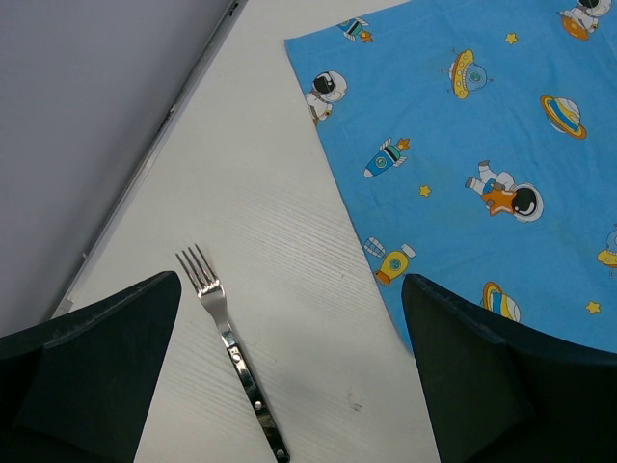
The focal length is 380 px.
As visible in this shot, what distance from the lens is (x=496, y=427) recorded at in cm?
7.7

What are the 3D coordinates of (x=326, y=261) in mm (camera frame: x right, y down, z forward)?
(21, 23, 363)

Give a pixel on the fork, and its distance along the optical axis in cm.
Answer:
(231, 342), 35.0 cm

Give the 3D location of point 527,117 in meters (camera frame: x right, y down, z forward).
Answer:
(0.228, -0.123, 0.380)

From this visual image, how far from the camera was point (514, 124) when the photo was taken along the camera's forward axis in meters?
0.379

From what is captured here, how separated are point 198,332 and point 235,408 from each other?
0.078m

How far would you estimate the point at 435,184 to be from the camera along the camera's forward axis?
1.219 ft

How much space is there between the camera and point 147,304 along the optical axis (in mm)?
121

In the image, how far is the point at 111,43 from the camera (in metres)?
0.315

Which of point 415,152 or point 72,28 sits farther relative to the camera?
point 415,152

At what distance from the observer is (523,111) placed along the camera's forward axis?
38.2 centimetres

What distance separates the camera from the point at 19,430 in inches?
2.69

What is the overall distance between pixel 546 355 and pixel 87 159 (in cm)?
39.2

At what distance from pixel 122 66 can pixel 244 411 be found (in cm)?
33.4

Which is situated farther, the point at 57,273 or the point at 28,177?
the point at 57,273

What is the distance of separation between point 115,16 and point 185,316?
265mm

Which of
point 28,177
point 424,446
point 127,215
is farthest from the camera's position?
point 127,215

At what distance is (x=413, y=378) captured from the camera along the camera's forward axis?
34.4 cm
